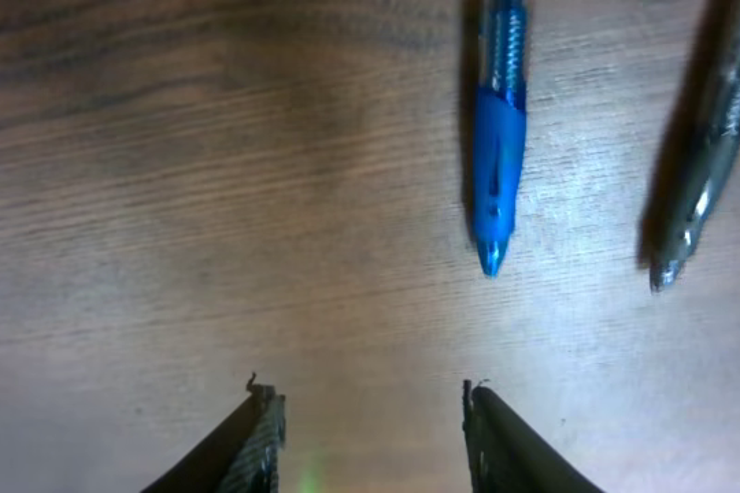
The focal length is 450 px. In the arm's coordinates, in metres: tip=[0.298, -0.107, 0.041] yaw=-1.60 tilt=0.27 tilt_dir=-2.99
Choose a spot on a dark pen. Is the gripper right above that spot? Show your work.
Dark pen: at (716, 151)
Spot straight below the gripper: (367, 253)
Gap right in the picture ≈ 0.082 m
Gap up in the picture ≈ 0.038 m
Picture right, in the arm's axes = (cos(yaw), sin(yaw)) = (cos(-1.60), sin(-1.60)) = (-0.029, -1.000)
Picture up, in the arm's axes = (-sin(yaw), cos(yaw)) = (1.000, -0.029)
Move = gap right · picture right + gap up · picture up = 0.082 · (-0.029, -1.000) + 0.038 · (1.000, -0.029) = (0.036, -0.083) m
Goal = tip + move = (0.298, -0.107) + (0.036, -0.083) = (0.334, -0.190) m
Distance to move = √(0.036² + (-0.083)²) = 0.090 m
Lined up (within 0.02 m)? 0.090 ≥ 0.02, so no
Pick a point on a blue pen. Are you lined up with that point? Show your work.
Blue pen: at (502, 130)
Spot straight below the gripper: (367, 253)
Gap right in the picture ≈ 0.030 m
Gap up in the picture ≈ 0.044 m
Picture right, in the arm's axes = (cos(yaw), sin(yaw)) = (cos(-1.60), sin(-1.60)) = (-0.029, -1.000)
Picture up, in the arm's axes = (-sin(yaw), cos(yaw)) = (1.000, -0.029)
Move = gap right · picture right + gap up · picture up = 0.030 · (-0.029, -1.000) + 0.044 · (1.000, -0.029) = (0.043, -0.031) m
Goal = tip + move = (0.298, -0.107) + (0.043, -0.031) = (0.341, -0.138) m
Distance to move = √(0.043² + (-0.031)²) = 0.053 m
Lined up (within 0.02 m)? 0.053 ≥ 0.02, so no
